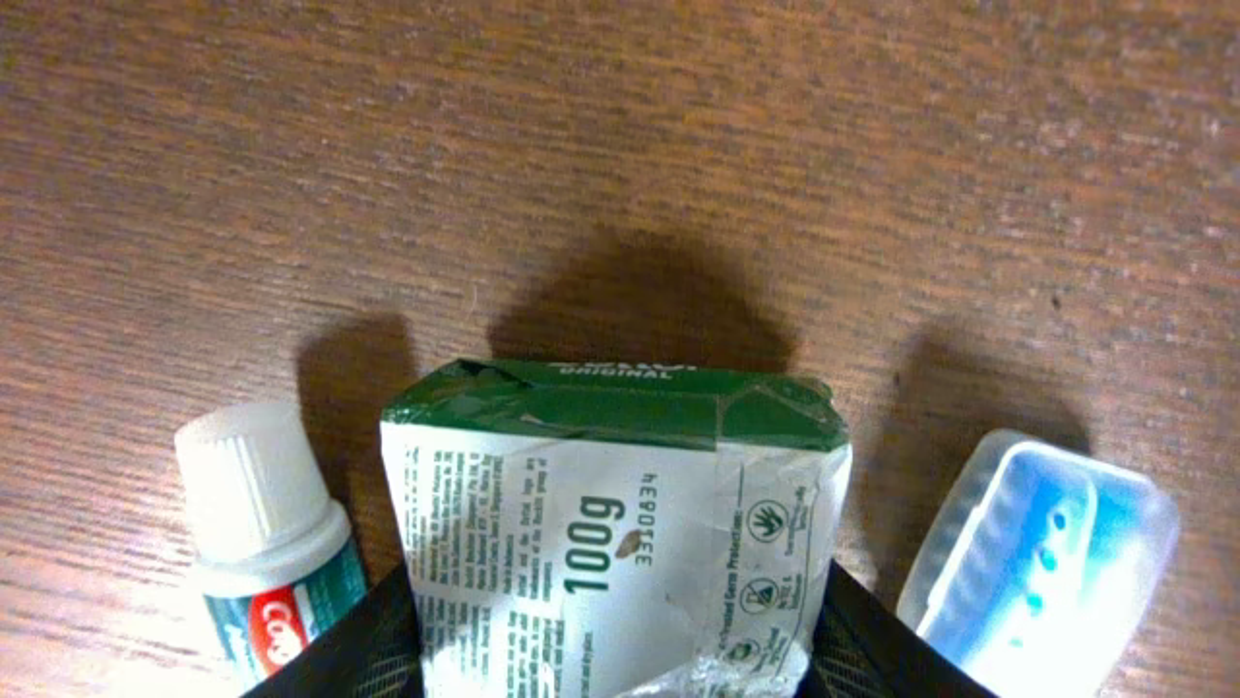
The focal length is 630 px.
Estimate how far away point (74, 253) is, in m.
0.10
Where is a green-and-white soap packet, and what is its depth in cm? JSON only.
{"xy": [603, 524], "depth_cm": 7.0}
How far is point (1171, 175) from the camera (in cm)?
8.0
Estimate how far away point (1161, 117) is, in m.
0.08
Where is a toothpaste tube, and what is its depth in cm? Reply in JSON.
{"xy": [272, 543], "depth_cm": 8.5}
